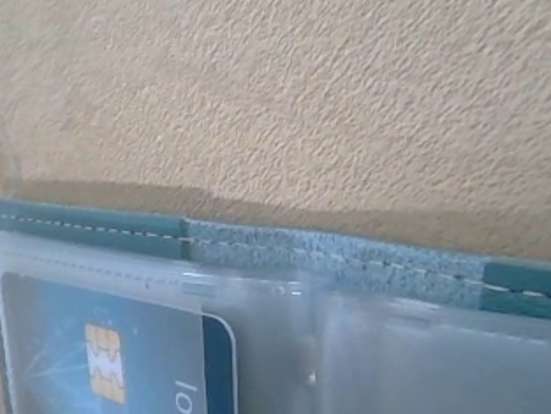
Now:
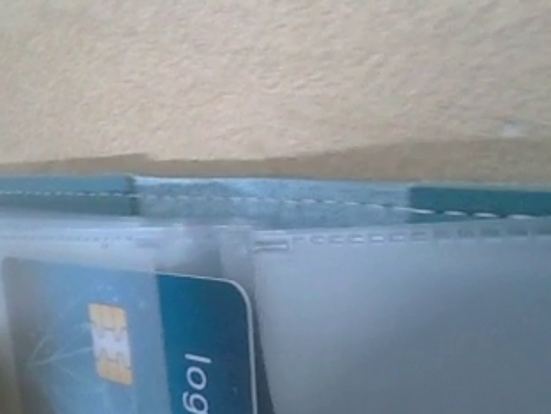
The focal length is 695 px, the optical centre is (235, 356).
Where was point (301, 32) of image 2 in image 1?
[481, 132]
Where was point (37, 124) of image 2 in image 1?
[138, 176]
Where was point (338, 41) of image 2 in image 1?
[527, 149]
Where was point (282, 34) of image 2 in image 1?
[456, 130]
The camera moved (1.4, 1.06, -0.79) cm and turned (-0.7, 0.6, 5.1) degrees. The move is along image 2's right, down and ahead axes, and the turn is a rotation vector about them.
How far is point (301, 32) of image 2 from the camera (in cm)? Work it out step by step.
Same point in image 1: (481, 132)
Lens distortion: small
Without the rotation = (481, 132) rotated by (0.7, -0.6, -5.1) degrees = (453, 103)
Disparity in x = 453 - 301 = 152 px
Pixels from centre = 453 - 235 = 218 px
Depth = (focal length · move right - pixels from centre · move ahead) / disparity = (695 · 1.4 - 218 · (-0.79)) / 152 = (973 - (-172.22)) / 152 = 1145.22 / 152 = 7.5 cm
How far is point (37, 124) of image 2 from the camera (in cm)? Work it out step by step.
Same point in image 1: (138, 176)
Lens distortion: small
Without the rotation = (138, 176) rotated by (0.7, -0.6, -5.1) degrees = (114, 176)
Disparity in x = 114 - 37 = 77 px
Pixels from centre = 114 - 235 = -121 px
Depth = (focal length · move right - pixels from centre · move ahead) / disparity = (695 · 1.4 - (-121) · (-0.79)) / 77 = (973 - 95.59) / 77 = 877.41 / 77 = 11.4 cm
